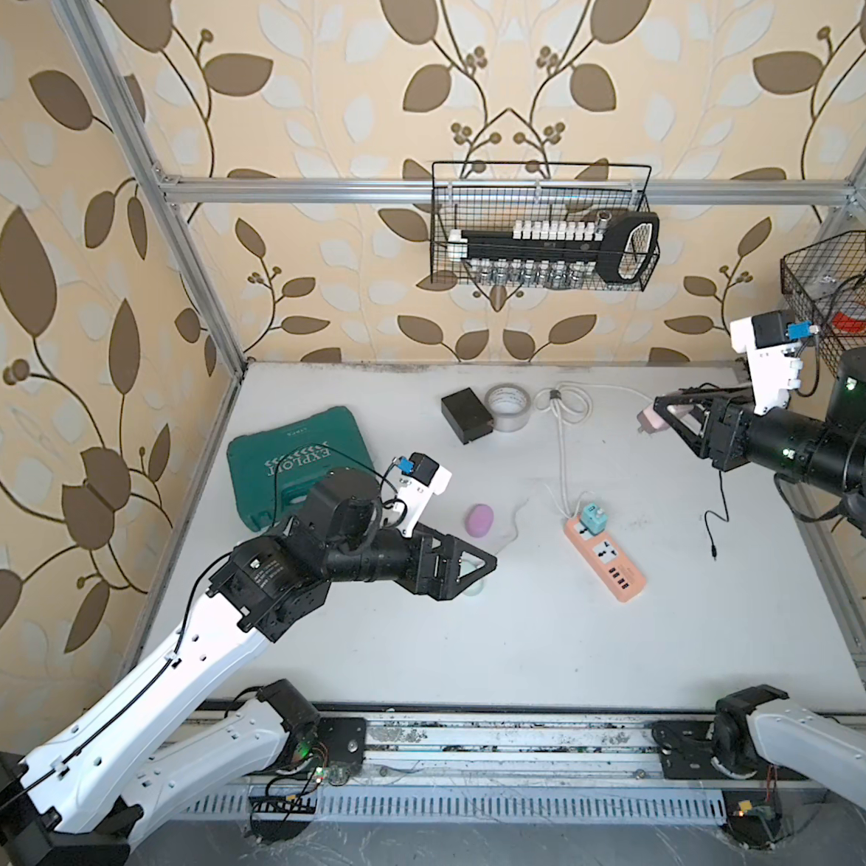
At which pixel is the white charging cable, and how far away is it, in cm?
(543, 500), 99.8 cm
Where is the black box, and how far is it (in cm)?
(471, 420), 107.9 cm
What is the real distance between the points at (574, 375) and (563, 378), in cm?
2.7
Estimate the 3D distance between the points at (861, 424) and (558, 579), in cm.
58.6
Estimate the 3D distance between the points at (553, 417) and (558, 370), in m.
0.164
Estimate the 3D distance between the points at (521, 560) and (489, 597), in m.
0.092
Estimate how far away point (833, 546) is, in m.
1.000
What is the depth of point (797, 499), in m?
1.029
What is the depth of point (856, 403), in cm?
41.1
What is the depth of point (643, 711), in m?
0.796
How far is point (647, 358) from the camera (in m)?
1.258
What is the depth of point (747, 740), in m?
0.645
